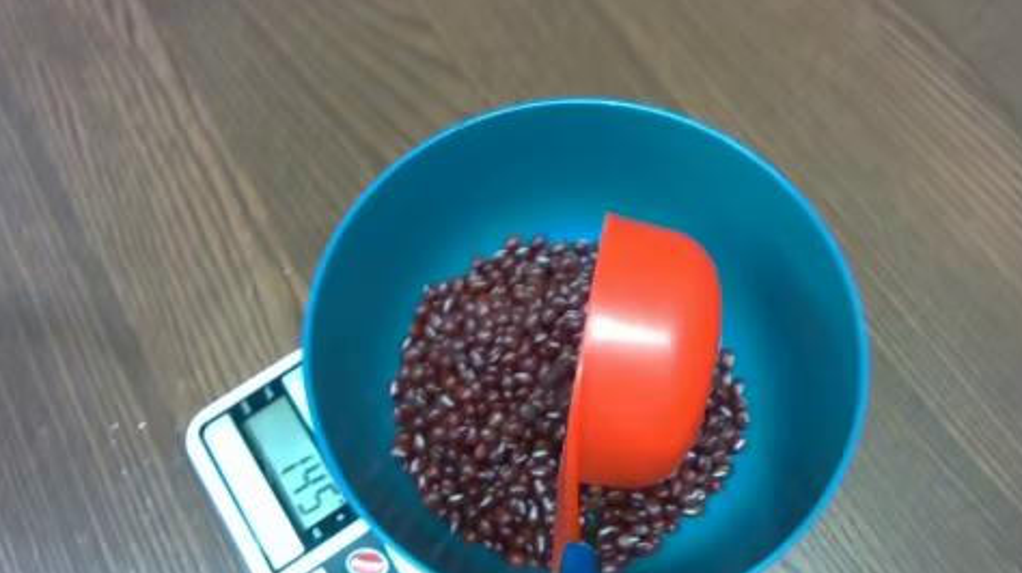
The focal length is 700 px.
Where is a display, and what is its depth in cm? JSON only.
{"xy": [279, 434], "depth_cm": 27.6}
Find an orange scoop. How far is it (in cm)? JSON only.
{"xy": [652, 332], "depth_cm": 13.9}
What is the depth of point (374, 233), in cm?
22.6
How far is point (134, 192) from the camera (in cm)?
32.5
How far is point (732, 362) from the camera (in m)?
0.272
